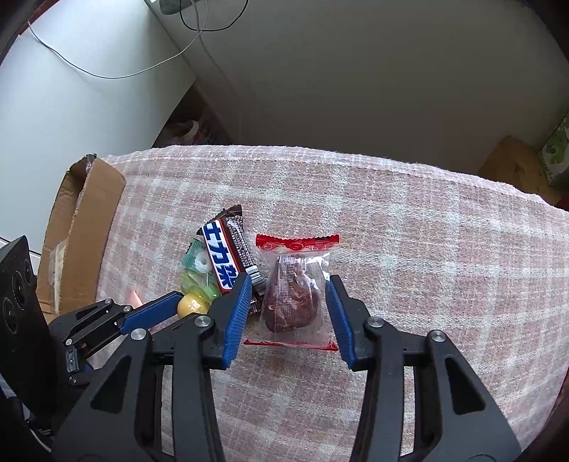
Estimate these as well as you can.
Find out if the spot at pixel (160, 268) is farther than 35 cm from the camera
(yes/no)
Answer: No
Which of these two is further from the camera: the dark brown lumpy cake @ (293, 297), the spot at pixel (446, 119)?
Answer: The spot at pixel (446, 119)
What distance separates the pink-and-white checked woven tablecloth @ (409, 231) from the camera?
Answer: 13.8 cm
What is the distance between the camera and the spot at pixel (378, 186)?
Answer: 15.3 cm
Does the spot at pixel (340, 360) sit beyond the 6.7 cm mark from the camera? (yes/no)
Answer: Yes
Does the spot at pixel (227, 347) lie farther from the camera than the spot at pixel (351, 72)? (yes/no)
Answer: No
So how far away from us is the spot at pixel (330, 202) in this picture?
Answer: 15.9 cm
